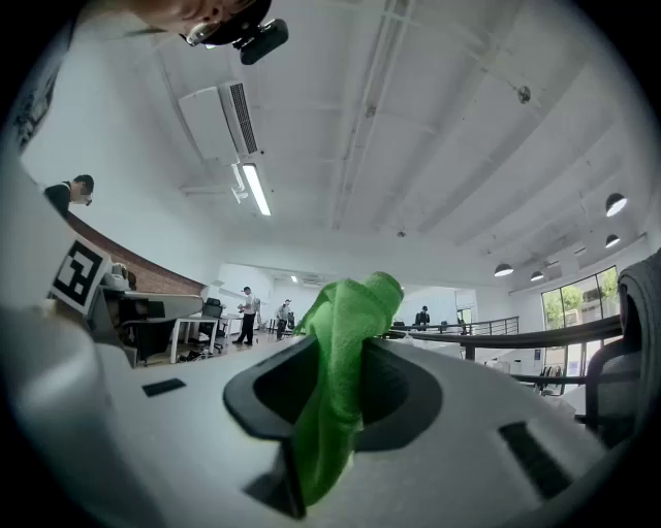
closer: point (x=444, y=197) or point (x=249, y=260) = point (x=444, y=197)
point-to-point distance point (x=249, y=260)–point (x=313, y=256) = 1.66 metres
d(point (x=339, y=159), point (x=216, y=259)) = 3.62 metres
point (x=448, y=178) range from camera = 2.37 metres
